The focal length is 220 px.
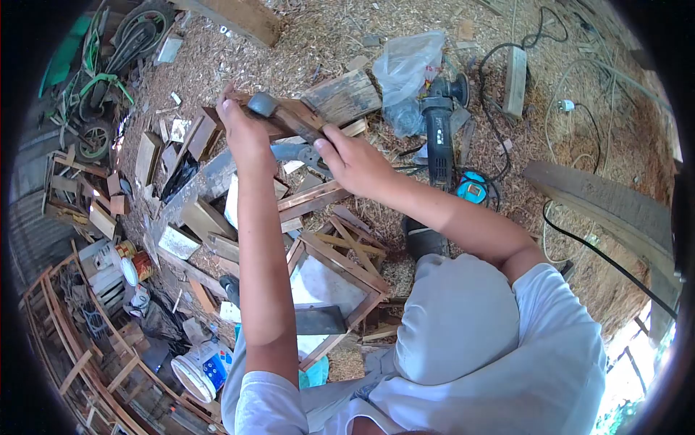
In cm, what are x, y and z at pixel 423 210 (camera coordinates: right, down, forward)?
(10.3, -1.9, 30.4)

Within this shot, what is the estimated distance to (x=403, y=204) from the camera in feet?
1.030

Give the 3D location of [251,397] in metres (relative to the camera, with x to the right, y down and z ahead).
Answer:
(-0.124, 0.214, 0.193)

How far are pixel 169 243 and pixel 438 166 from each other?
42.29 inches

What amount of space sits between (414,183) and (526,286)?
0.211 meters

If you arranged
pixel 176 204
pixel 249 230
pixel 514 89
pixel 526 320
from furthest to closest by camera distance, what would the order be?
pixel 176 204 > pixel 514 89 > pixel 249 230 > pixel 526 320

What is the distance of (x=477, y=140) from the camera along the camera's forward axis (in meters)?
0.473

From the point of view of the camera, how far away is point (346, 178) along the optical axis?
1.041ft

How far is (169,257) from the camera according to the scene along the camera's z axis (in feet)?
2.904

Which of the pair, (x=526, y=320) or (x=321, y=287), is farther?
(x=321, y=287)

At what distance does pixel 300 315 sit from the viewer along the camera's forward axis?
0.451m

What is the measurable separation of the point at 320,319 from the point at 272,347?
17.0 cm

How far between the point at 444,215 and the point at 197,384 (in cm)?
127.2

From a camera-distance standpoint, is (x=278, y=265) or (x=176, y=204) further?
(x=176, y=204)

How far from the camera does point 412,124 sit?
0.484 metres

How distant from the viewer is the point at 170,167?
0.644m

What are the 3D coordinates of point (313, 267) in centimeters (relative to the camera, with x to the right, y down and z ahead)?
(-7.5, 8.6, 43.4)

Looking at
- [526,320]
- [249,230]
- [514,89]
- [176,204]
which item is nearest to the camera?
[526,320]

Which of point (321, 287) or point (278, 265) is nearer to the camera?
point (278, 265)

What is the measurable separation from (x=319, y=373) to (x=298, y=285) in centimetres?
58.0

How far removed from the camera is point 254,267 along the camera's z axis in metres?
0.268

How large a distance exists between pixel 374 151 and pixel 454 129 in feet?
1.001

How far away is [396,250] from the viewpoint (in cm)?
64.2
